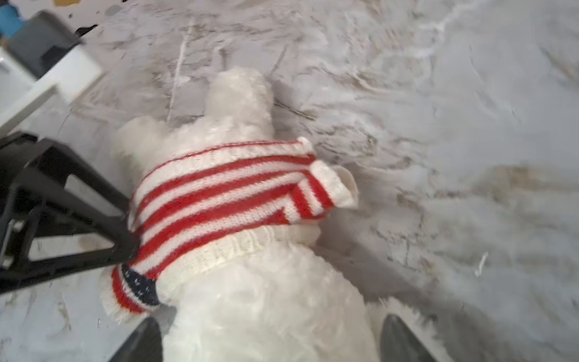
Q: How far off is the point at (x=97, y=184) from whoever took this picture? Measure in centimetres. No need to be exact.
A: 26 cm
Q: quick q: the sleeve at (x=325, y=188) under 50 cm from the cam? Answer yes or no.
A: yes
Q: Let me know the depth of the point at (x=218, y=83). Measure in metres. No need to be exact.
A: 0.32 m
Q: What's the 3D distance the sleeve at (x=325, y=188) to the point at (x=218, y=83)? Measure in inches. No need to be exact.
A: 6 in
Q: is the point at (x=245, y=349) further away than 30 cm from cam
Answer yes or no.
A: no
